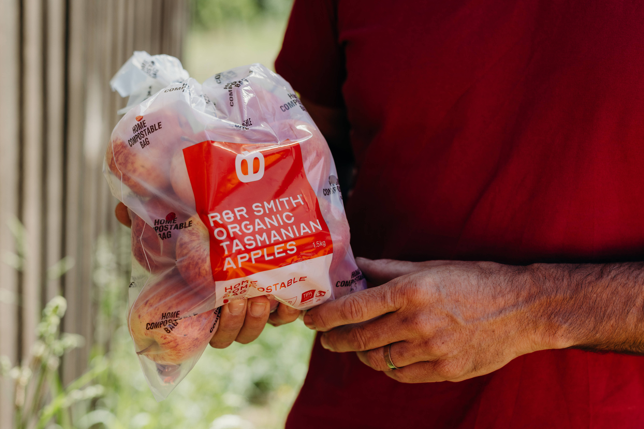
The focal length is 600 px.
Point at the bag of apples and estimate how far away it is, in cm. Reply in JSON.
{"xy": [219, 206], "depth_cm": 39.4}
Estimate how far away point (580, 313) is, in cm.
41.7
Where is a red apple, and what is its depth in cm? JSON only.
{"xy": [148, 148], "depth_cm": 40.6}
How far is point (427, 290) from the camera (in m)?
0.412
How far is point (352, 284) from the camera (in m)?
0.454
